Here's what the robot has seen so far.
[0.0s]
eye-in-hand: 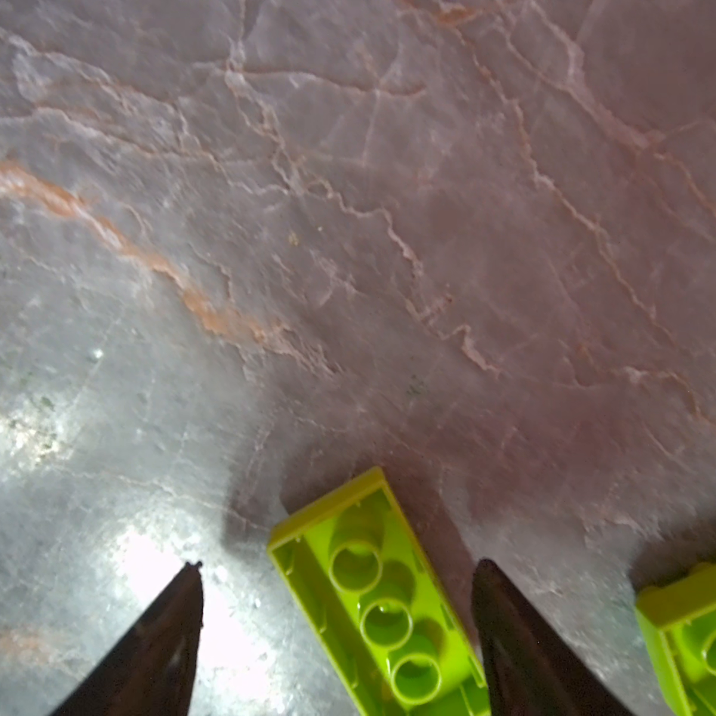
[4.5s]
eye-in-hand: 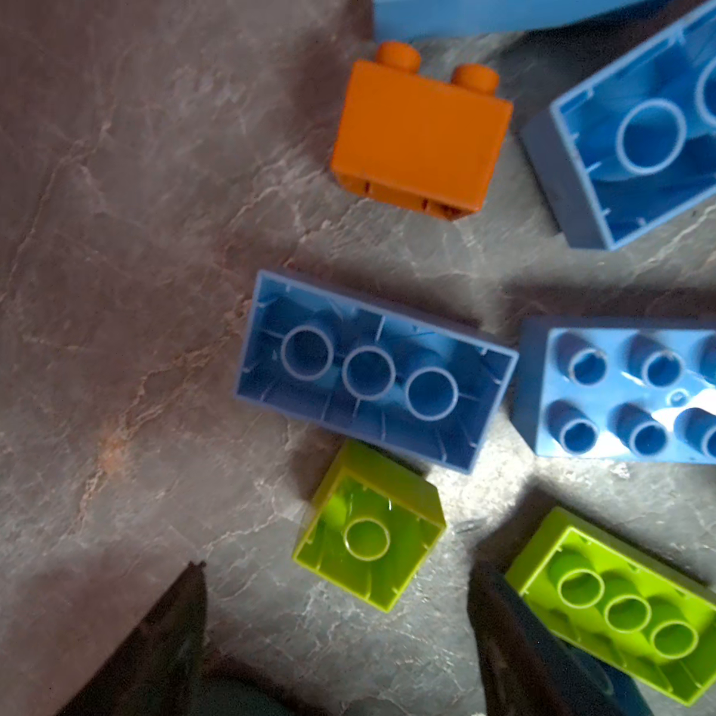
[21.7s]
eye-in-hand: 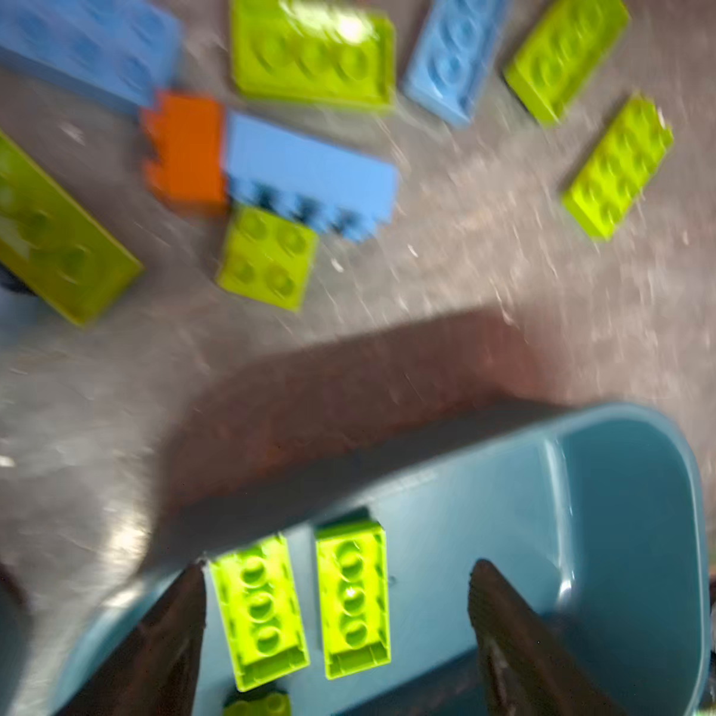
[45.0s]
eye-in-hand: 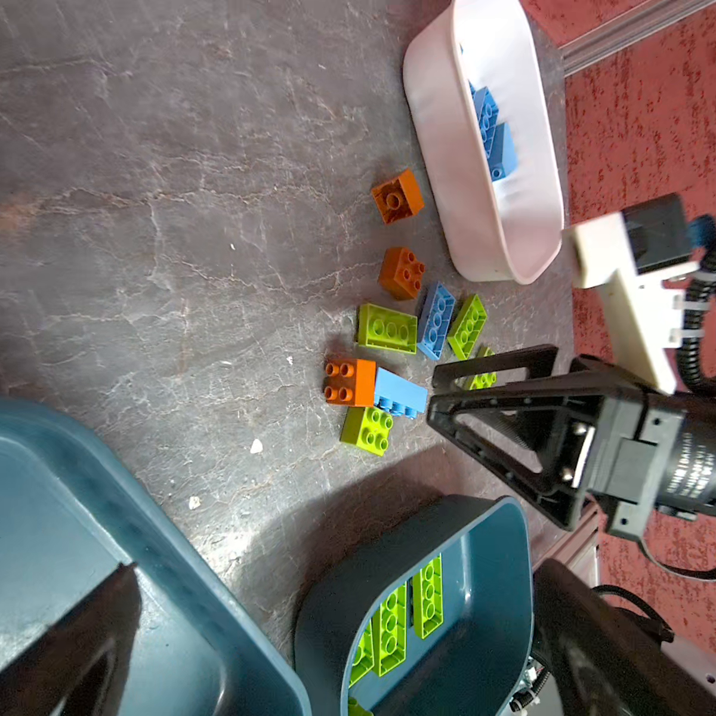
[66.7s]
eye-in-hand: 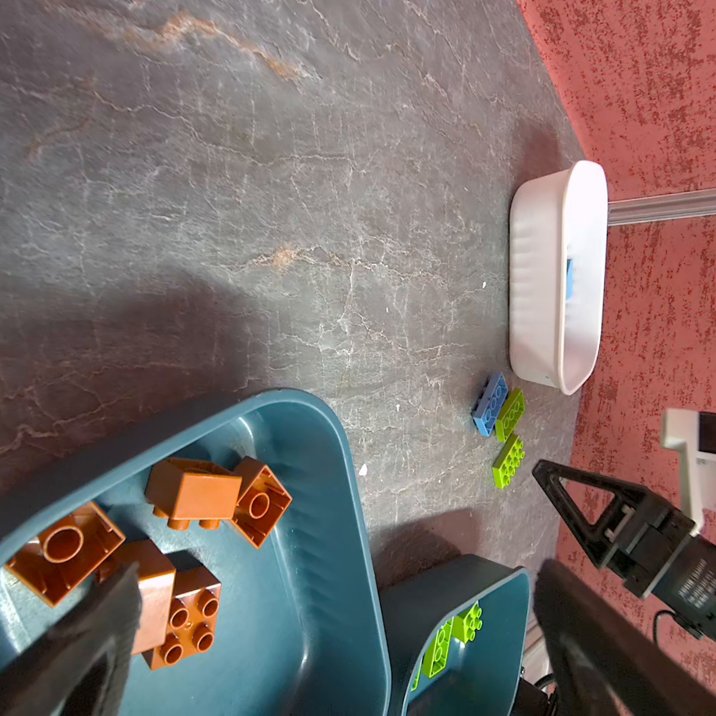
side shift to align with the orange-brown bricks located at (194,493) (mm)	left by 63
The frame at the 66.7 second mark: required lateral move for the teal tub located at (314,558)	left
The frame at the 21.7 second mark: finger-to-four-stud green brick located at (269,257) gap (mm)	111
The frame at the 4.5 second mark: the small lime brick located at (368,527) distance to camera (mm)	116
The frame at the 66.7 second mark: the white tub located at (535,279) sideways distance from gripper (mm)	right by 225
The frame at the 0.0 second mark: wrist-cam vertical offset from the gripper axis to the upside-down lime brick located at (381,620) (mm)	down by 15
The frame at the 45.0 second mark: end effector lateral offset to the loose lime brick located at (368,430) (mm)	right by 26
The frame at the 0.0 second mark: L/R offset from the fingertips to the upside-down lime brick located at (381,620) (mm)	right by 12
